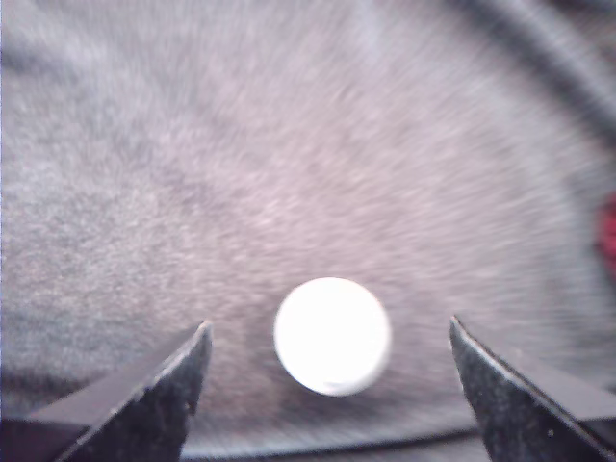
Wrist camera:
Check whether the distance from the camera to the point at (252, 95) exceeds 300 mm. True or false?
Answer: False.
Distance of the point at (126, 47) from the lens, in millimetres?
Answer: The depth is 206 mm.
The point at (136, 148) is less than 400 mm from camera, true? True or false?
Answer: True.
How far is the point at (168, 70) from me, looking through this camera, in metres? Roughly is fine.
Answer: It's 0.21 m away.
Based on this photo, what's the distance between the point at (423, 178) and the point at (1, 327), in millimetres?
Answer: 191 mm
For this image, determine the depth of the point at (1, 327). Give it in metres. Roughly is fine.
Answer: 0.17 m.
